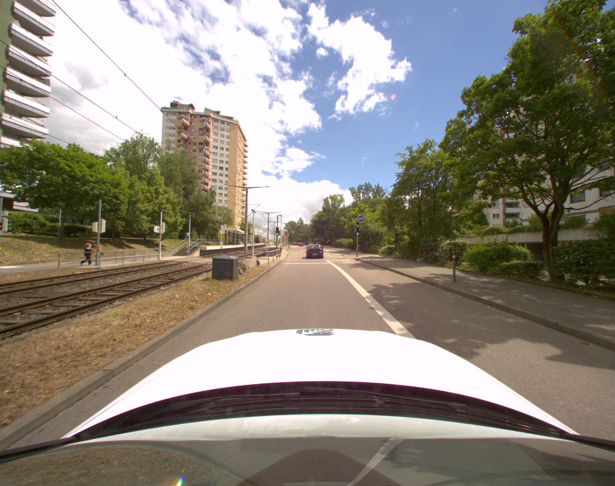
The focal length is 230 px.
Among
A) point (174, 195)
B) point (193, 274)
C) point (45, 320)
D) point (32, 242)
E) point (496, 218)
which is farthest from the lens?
point (496, 218)

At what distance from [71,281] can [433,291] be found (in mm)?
12872

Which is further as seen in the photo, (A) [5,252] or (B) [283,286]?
(A) [5,252]

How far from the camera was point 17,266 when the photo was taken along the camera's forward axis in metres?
14.7

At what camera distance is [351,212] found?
36.1 m

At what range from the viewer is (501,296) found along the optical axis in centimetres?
581

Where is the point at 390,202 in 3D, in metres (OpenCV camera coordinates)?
(5.75, -2.79, 16.78)

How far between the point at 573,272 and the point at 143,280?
14.5 meters

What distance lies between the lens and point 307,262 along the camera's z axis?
17.6 meters

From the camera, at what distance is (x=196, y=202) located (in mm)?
56665

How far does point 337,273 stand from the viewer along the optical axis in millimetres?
11245

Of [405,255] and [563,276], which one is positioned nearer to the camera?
[563,276]

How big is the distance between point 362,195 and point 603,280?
70876mm

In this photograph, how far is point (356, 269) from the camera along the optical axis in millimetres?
12842

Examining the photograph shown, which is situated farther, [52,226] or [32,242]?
[52,226]

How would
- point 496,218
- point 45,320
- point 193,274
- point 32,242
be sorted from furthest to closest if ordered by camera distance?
point 496,218, point 32,242, point 193,274, point 45,320

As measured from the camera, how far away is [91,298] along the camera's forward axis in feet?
22.1

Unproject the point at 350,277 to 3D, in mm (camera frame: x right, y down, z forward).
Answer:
(1709, 1534, 10112)

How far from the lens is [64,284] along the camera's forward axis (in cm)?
841

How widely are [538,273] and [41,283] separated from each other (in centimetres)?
1818

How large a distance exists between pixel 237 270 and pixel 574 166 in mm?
11708

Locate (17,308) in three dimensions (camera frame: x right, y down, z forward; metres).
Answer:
(-6.79, 1.53, 5.31)

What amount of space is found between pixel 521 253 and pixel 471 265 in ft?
21.4
